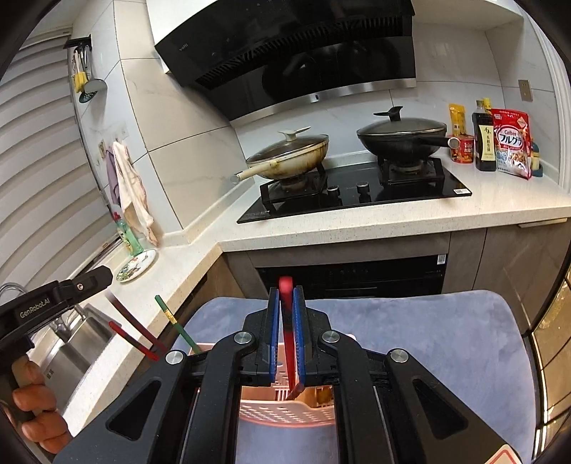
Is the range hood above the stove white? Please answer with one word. Black
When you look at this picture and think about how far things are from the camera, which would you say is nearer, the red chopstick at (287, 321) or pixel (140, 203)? The red chopstick at (287, 321)
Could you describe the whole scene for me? This is a kitchen with a pale countertop, a stove holding two covered pans, and some food packages and a bottle off to the right. In front, dark gripper jaws reach toward a light pink basket with a few stick-like items in it, resting on a bluish-grey surface. At the left, a hand holds another dark gripper near a metal sink.
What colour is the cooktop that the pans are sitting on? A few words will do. Shiny black
